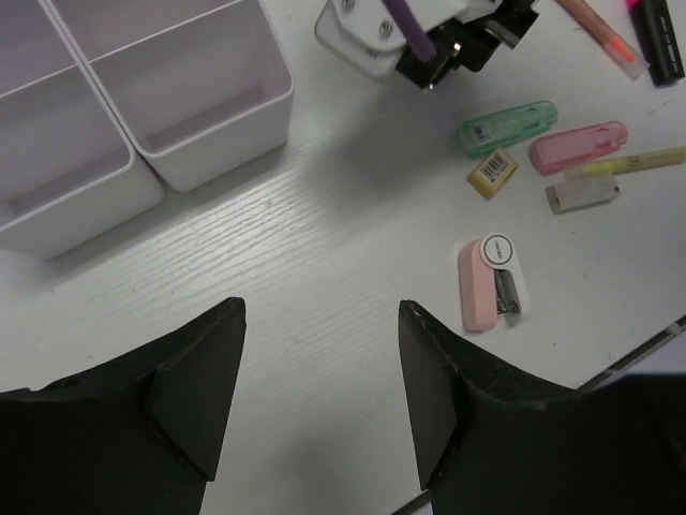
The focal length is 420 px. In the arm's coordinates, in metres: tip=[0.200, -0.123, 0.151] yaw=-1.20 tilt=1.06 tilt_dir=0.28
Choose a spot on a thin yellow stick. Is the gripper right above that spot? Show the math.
Thin yellow stick: at (632, 161)
Spot straight below the gripper: (293, 321)
Error right in the image ≈ 0.267 m
Error up in the image ≈ 0.128 m
Image right, in the arm's axes = (cos(yaw), sin(yaw)) = (cos(-1.20), sin(-1.20)) = (0.362, -0.932)
Image up, in the arm's axes = (-sin(yaw), cos(yaw)) = (0.932, 0.362)
Move = error right * image right + error up * image up = 0.267 * (0.362, -0.932) + 0.128 * (0.932, 0.362) = (0.216, -0.203) m
Target = tip + move = (0.200, -0.123) + (0.216, -0.203) = (0.416, -0.326) m
Length of the move = sqrt(0.216^2 + (-0.203)^2) = 0.296 m
Lined up (within 0.02 m)? 0.296 >= 0.02, so no
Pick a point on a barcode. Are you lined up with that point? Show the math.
Barcode: at (492, 175)
Spot straight below the gripper: (293, 321)
Error right in the image ≈ 0.144 m
Error up in the image ≈ 0.107 m
Image right, in the arm's axes = (cos(yaw), sin(yaw)) = (cos(-1.20), sin(-1.20)) = (0.362, -0.932)
Image up, in the arm's axes = (-sin(yaw), cos(yaw)) = (0.932, 0.362)
Move = error right * image right + error up * image up = 0.144 * (0.362, -0.932) + 0.107 * (0.932, 0.362) = (0.152, -0.095) m
Target = tip + move = (0.200, -0.123) + (0.152, -0.095) = (0.352, -0.218) m
Length of the move = sqrt(0.152^2 + (-0.095)^2) = 0.179 m
Lined up (within 0.02 m)? 0.179 >= 0.02, so no
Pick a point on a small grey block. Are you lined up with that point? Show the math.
Small grey block: at (581, 193)
Spot straight below the gripper: (293, 321)
Error right in the image ≈ 0.218 m
Error up in the image ≈ 0.098 m
Image right, in the arm's axes = (cos(yaw), sin(yaw)) = (cos(-1.20), sin(-1.20)) = (0.362, -0.932)
Image up, in the arm's axes = (-sin(yaw), cos(yaw)) = (0.932, 0.362)
Move = error right * image right + error up * image up = 0.218 * (0.362, -0.932) + 0.098 * (0.932, 0.362) = (0.170, -0.168) m
Target = tip + move = (0.200, -0.123) + (0.170, -0.168) = (0.370, -0.291) m
Length of the move = sqrt(0.170^2 + (-0.168)^2) = 0.239 m
Lined up (within 0.02 m)? 0.239 >= 0.02, so no
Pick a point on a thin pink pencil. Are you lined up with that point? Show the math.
Thin pink pencil: at (599, 28)
Spot straight below the gripper: (293, 321)
Error right in the image ≈ 0.249 m
Error up in the image ≈ 0.244 m
Image right, in the arm's axes = (cos(yaw), sin(yaw)) = (cos(-1.20), sin(-1.20)) = (0.362, -0.932)
Image up, in the arm's axes = (-sin(yaw), cos(yaw)) = (0.932, 0.362)
Move = error right * image right + error up * image up = 0.249 * (0.362, -0.932) + 0.244 * (0.932, 0.362) = (0.318, -0.144) m
Target = tip + move = (0.200, -0.123) + (0.318, -0.144) = (0.518, -0.267) m
Length of the move = sqrt(0.318^2 + (-0.144)^2) = 0.349 m
Lined up (within 0.02 m)? 0.349 >= 0.02, so no
